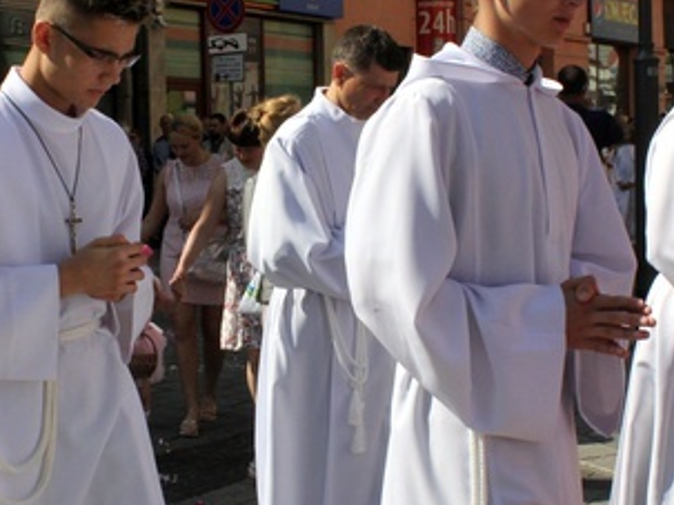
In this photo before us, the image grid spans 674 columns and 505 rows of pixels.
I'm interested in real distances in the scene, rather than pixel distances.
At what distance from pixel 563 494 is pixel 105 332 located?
127 cm

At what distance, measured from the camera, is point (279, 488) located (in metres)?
5.46

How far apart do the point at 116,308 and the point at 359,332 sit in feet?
5.68

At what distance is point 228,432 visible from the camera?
351 inches

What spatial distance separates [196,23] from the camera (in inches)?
906

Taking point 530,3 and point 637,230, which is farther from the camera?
point 637,230

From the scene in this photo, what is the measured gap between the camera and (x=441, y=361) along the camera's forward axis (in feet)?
9.35

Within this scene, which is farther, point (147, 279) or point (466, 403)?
point (147, 279)

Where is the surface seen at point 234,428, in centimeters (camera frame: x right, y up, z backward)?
(-62, -107, -908)

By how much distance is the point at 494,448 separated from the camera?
2.96 m

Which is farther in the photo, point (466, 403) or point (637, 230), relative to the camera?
point (637, 230)

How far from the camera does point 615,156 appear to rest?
14.5 metres

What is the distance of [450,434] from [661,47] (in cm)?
3531

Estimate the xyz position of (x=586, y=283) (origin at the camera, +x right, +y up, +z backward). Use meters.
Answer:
(0.49, -0.06, -2.98)

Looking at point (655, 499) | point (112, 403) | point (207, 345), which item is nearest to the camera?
point (112, 403)

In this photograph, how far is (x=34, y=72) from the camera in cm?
363

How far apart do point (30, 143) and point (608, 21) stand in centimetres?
3177

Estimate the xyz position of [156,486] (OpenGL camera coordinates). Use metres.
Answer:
(-0.44, -0.58, -3.67)

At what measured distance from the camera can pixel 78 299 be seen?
11.7 ft

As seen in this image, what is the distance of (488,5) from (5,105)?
1.20 metres

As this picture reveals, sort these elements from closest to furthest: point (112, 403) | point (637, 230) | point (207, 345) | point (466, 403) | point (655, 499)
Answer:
1. point (466, 403)
2. point (112, 403)
3. point (655, 499)
4. point (207, 345)
5. point (637, 230)

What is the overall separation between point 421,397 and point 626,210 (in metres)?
12.2

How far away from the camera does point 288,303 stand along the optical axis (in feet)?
18.4
